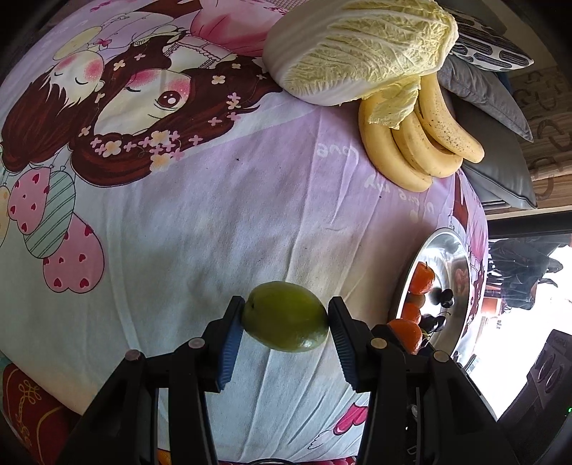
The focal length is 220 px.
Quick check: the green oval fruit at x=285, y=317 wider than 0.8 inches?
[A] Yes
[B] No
A
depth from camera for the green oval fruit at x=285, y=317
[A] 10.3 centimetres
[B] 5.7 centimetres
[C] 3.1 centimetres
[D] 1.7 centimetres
A
